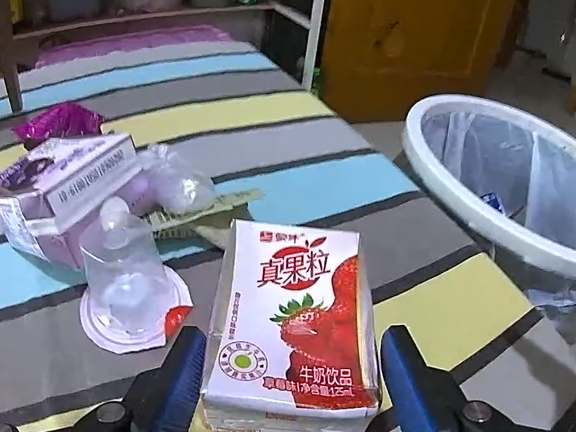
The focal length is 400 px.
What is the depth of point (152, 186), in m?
0.164
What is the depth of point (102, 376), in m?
0.131
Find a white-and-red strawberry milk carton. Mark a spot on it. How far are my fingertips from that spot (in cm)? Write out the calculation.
Where the fingertips would meet: at (296, 333), depth ≈ 13.1 cm
White-and-red strawberry milk carton: at (296, 328), depth ≈ 12.0 cm
Forward = object depth − fingertip depth = 12.0 − 13.1 = -1.1 cm
Right of the fingertips ≈ 0.0 cm
Down from the fingertips ≈ -0.4 cm
Straight-line distance = √(forward² + right² + down²) = √((-1.1)² + 0.0² + (-0.4)²) = 1.2 cm
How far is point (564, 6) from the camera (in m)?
2.473
